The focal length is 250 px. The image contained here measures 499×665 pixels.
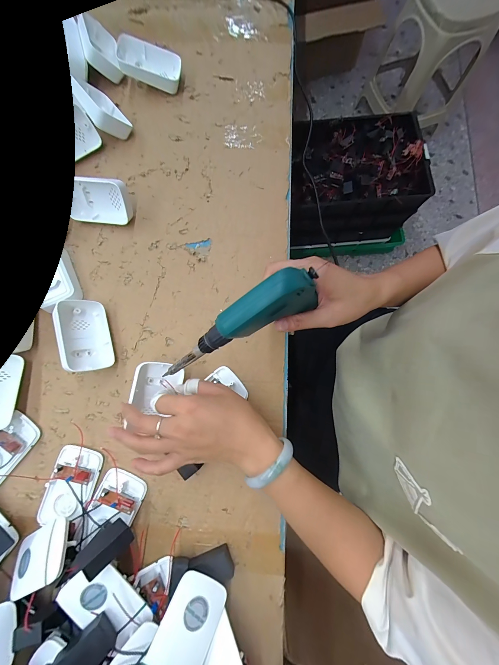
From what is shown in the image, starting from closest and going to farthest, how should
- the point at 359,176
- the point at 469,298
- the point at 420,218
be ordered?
the point at 469,298, the point at 359,176, the point at 420,218

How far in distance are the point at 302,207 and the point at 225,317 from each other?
77.1 cm

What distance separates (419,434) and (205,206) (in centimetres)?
40.2

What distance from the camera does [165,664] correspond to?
0.798ft

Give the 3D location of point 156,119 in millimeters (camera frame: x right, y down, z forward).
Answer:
(-157, -360, 424)

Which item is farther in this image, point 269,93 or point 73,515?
point 269,93

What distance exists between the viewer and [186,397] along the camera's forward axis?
256mm

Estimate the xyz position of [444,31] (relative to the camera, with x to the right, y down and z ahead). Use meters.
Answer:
(0.707, -1.095, 0.911)

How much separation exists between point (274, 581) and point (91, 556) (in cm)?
21.2

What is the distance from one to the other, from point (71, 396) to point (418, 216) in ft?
5.06

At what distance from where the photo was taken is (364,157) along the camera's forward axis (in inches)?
32.99

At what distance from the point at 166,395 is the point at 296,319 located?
163 mm

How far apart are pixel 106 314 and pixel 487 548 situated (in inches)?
17.65

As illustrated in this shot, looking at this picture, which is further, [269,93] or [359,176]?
[359,176]

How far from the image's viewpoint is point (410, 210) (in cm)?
89.2

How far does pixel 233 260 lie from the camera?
0.38 meters

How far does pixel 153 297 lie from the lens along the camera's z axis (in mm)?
372

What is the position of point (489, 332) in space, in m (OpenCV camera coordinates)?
(0.174, 0.000, 0.182)

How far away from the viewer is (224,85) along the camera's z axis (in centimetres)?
43.2

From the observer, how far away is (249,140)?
41.7 centimetres

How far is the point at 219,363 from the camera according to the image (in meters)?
0.35

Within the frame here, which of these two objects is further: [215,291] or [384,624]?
[215,291]

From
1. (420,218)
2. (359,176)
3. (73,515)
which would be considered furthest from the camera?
(420,218)
